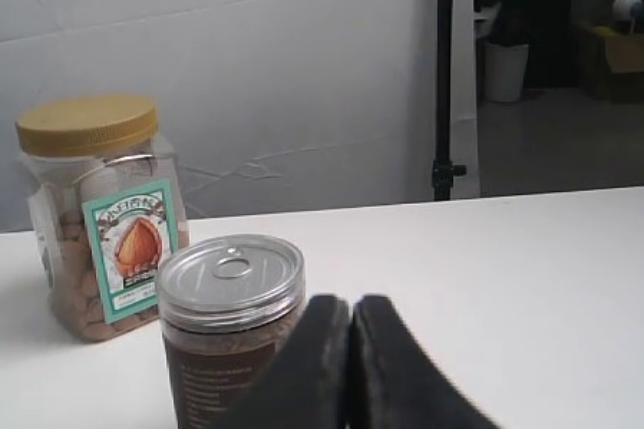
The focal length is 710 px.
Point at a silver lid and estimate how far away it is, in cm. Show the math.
Location: (228, 284)
Endpoints: (157, 284), (303, 284)
Apparent size = 303 - 157 = 146 px
True size ≈ 7.5 cm
Distance from the camera = focal length × true size / apparent size = 710 × 7.5 / 146 = 36.5 cm
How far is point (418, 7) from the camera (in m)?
0.96
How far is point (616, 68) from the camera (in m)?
3.77
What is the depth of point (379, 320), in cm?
10.6
